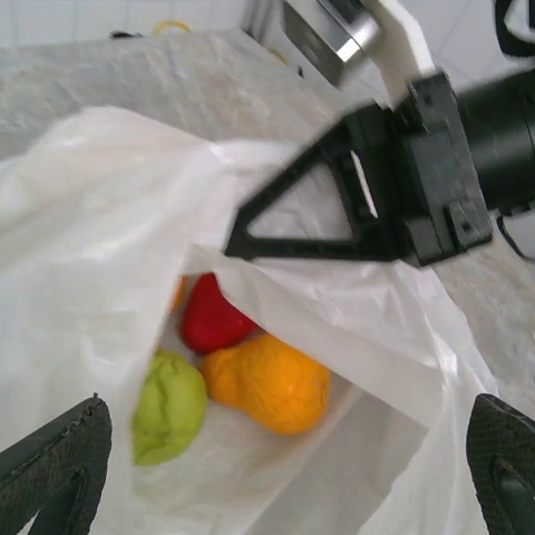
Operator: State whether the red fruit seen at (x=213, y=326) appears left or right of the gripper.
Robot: Left, judging by the image.
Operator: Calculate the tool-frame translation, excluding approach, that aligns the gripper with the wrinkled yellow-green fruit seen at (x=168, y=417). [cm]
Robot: Aligning the claw with the wrinkled yellow-green fruit seen at (x=168, y=417) in the tool frame takes 6.5 cm left and 11.1 cm down.
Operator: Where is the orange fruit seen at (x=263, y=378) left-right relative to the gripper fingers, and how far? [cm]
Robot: I'd say 1.4 cm left.
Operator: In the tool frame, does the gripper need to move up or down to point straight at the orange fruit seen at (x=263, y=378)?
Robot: To aim directly at the orange fruit seen at (x=263, y=378), the end effector must shift, in its own frame, down.
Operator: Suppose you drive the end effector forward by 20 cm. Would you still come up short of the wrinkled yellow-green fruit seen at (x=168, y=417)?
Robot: no
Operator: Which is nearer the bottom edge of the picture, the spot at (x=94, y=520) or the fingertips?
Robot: The spot at (x=94, y=520) is nearer the bottom of the picture than the fingertips.
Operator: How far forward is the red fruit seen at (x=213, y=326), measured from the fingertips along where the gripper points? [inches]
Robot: Approx. 7.3 in.
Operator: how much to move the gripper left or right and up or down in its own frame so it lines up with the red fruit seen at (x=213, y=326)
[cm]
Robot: The sideways and vertical offset from the gripper's axis to the red fruit seen at (x=213, y=326) is 5.1 cm left and 10.4 cm down.
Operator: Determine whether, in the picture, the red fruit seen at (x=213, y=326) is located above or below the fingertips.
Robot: The red fruit seen at (x=213, y=326) appears above the fingertips in the picture.
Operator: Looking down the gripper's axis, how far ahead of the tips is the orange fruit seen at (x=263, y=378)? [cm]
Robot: About 13.6 cm.
